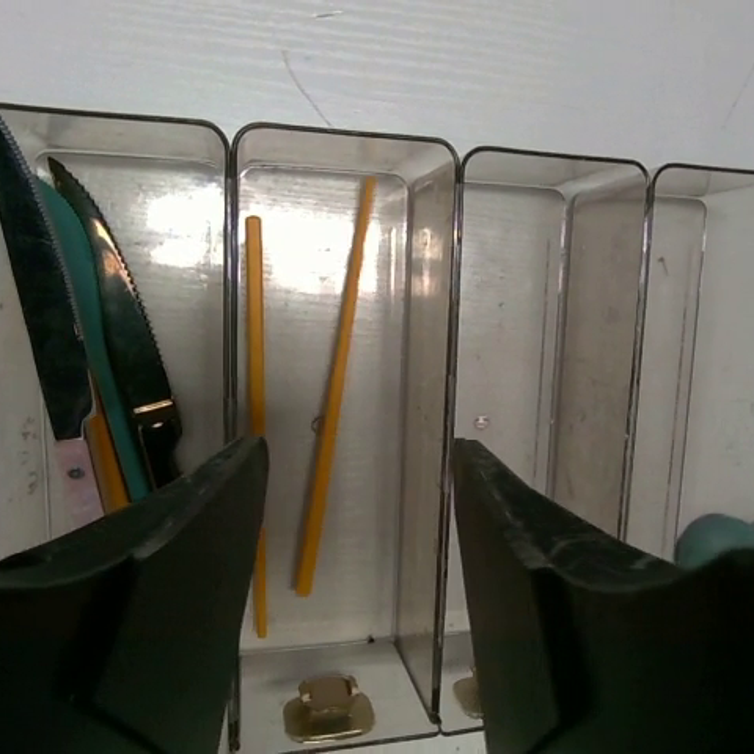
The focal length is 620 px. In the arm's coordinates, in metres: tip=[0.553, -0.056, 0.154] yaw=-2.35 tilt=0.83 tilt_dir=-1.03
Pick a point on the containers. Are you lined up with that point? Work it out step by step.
Containers: pixel (456, 236)
Going straight down, the gripper lands at: (293, 395)
Offset right in the image ≈ 0.051 m
Offset up in the image ≈ 0.063 m
Image right, in the arm's axes = (cos(yaw), sin(yaw)) = (cos(-2.35), sin(-2.35)) = (-0.703, -0.711)
Image up, in the arm's axes = (-sin(yaw), cos(yaw)) = (0.711, -0.703)
Move = offset right × image right + offset up × image up = 0.051 × (-0.703, -0.711) + 0.063 × (0.711, -0.703) = (0.009, -0.081) m
New position = tip + move = (0.553, -0.056) + (0.009, -0.081) = (0.562, -0.137) m
Length of the move = √(0.009² + (-0.081)²) = 0.081 m
Lined up (within 0.02 m)? 0.081 ≥ 0.02, so no
